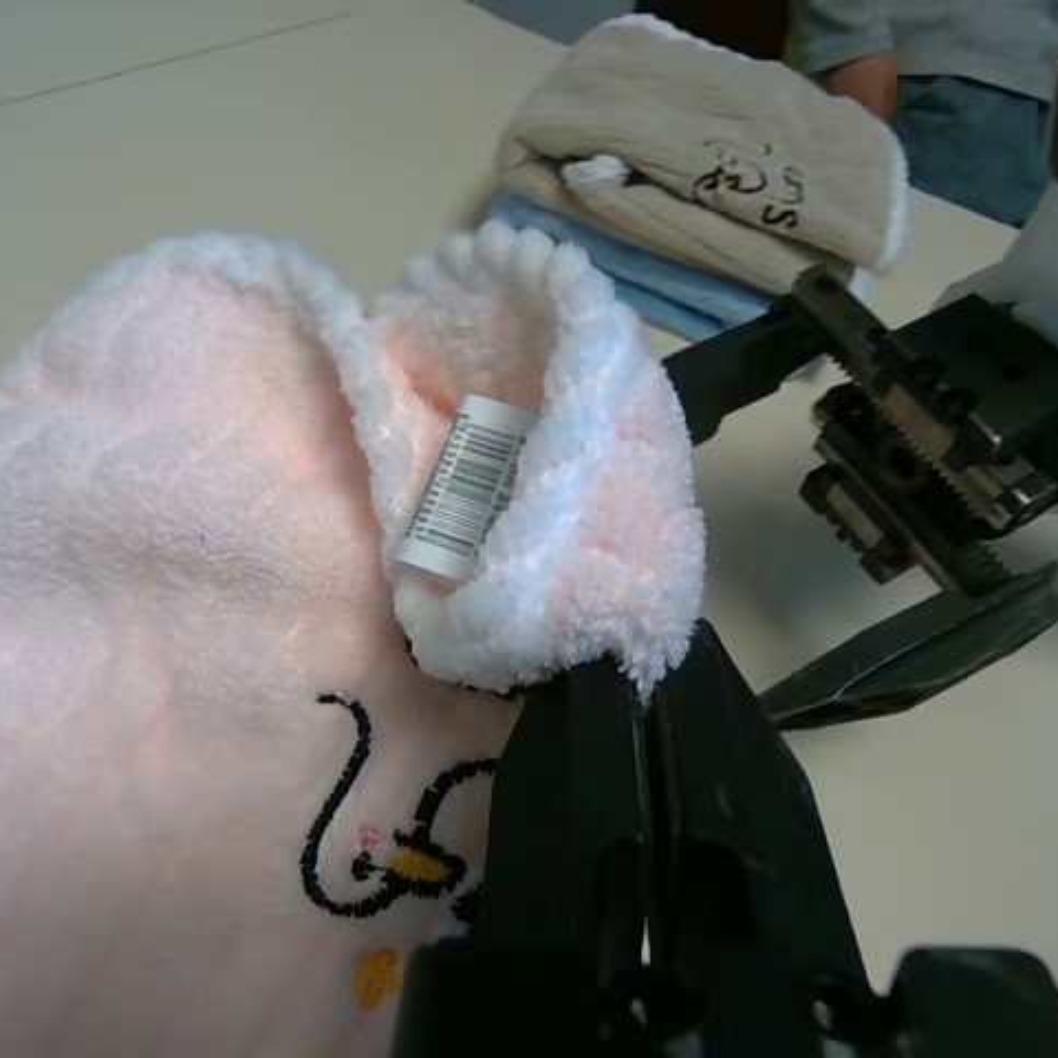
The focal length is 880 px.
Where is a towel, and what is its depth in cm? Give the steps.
Location: (688, 148)
Endpoints: (533, 90), (904, 226)
Size in pixels = sqrt((904 - 533)^2 + (226 - 90)^2) = 395 px
Real size ≈ 16.8 cm
Depth = focal length * real size / size in pixels = 880 * 16.8 / 395 = 37.4 cm
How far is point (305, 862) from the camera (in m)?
0.117
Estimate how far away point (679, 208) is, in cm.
35.7
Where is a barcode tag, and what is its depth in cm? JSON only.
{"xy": [463, 501], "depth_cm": 11.1}
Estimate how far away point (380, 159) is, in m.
0.451
